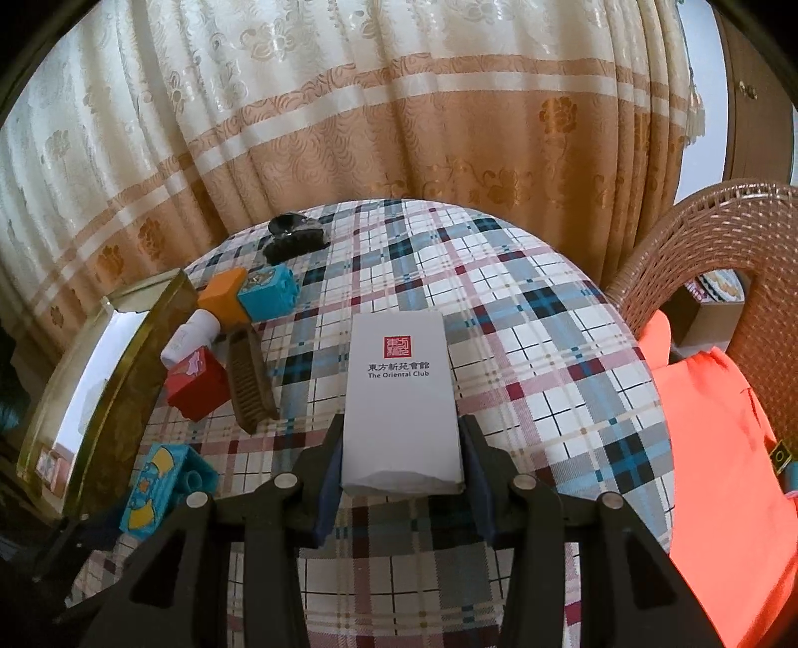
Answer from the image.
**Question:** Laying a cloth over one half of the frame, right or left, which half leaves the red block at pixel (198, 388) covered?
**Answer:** left

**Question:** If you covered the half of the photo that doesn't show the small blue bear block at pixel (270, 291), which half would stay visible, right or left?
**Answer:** left

